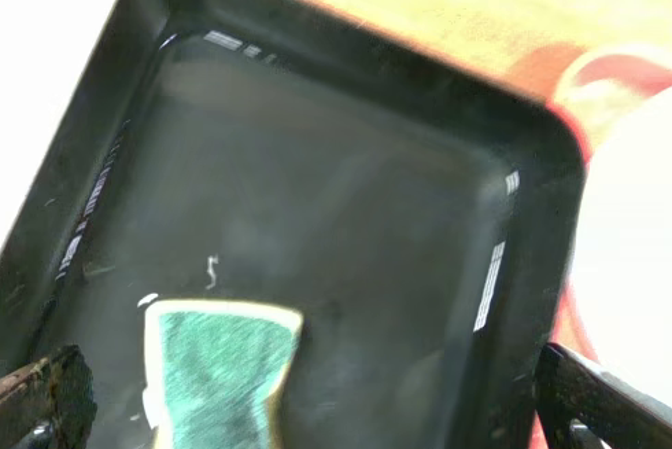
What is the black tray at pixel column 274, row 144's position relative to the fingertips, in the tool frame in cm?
Move 1.6 cm left, 1.4 cm up and 11.5 cm forward.
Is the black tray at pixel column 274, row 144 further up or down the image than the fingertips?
In the image, the black tray at pixel column 274, row 144 appears further up.
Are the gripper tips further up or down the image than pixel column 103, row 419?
The gripper tips are further up in the image.
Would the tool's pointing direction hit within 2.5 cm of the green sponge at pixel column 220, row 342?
No
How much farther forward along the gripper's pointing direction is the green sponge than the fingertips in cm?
Looks like 4.7 cm.
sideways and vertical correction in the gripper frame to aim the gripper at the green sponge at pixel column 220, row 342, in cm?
The sideways and vertical offset from the gripper's axis to the green sponge at pixel column 220, row 342 is 3.1 cm left and 3.5 cm down.
